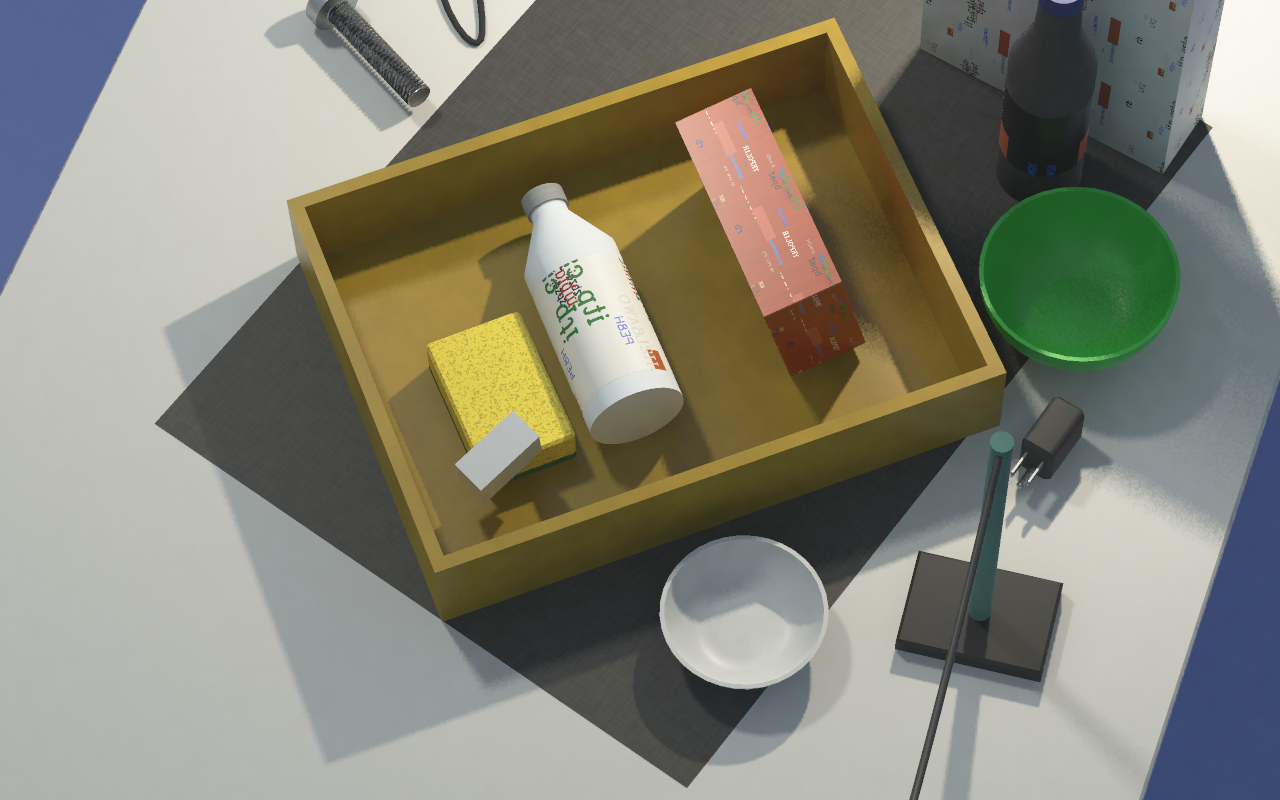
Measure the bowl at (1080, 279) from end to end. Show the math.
True size ≈ 13.5 cm
Opposite edges: (979, 279), (1179, 279)
Size in the image = 1179 - 979 = 200 px
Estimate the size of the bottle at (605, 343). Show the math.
True size ≈ 19.1 cm
Opposite edges: (538, 186), (645, 435)
Size in the image = sqrt((645 - 538)^2 + (435 - 186)^2) = 271 px
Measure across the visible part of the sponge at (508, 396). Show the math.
True size ≈ 7.1 cm
Opposite edges: (453, 421), (549, 379)
Size in the image = sqrt((549 - 453)^2 + (421 - 379)^2) = 105 px
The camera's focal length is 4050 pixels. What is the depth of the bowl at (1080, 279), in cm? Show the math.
Distance = focal length * true size / size in the image = 4050 * 13.5 / 200 = 273.4 cm
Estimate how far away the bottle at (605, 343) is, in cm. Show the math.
Distance = focal length * true size / size in the image = 4050 * 19.1 / 271 = 285.4 cm
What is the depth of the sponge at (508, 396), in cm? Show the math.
Distance = focal length * true size / size in the image = 4050 * 7.1 / 105 = 273.9 cm
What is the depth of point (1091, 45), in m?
2.694
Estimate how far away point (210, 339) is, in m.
2.775
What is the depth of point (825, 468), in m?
2.688
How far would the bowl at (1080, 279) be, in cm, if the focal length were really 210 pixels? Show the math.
Distance = focal length * true size / size in the image = 210 * 13.5 / 200 = 14.2 cm
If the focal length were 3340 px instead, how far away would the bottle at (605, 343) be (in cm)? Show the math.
Distance = focal length * true size / size in the image = 3340 * 19.1 / 271 = 235.4 cm
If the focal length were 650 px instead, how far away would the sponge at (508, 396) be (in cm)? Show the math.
Distance = focal length * true size / size in the image = 650 * 7.1 / 105 = 44.0 cm
